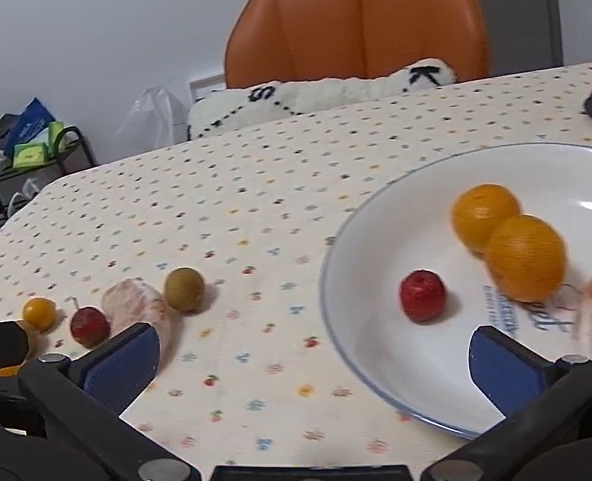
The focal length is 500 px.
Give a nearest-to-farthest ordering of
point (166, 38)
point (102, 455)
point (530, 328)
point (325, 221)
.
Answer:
point (102, 455)
point (530, 328)
point (325, 221)
point (166, 38)

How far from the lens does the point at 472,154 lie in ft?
0.95

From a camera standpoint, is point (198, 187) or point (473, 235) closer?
point (473, 235)

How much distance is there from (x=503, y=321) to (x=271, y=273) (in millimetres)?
147

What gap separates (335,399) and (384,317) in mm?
46

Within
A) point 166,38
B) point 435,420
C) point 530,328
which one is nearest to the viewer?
point 435,420

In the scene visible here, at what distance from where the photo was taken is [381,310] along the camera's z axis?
0.782 feet

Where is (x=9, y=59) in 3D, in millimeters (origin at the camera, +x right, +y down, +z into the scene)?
(-1181, -720, 1697)

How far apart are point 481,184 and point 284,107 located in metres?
0.53

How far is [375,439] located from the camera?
0.20m

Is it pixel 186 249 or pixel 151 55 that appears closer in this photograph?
pixel 186 249

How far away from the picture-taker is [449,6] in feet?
2.12

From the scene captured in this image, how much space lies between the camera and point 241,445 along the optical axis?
0.21 meters

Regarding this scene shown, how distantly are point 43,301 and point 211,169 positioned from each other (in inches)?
8.48

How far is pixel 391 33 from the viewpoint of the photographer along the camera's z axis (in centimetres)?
75.3

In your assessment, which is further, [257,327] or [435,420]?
[257,327]

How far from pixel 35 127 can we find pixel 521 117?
1.88 metres

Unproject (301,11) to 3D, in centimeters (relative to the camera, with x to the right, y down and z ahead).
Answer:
(0.7, -39.9, 80.6)

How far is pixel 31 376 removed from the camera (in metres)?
0.08

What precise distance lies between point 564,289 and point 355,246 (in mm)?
111

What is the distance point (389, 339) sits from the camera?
22.5cm

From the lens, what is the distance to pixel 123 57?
169.4 centimetres

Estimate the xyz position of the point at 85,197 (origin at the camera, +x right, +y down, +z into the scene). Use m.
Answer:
(-0.230, -0.045, 0.510)
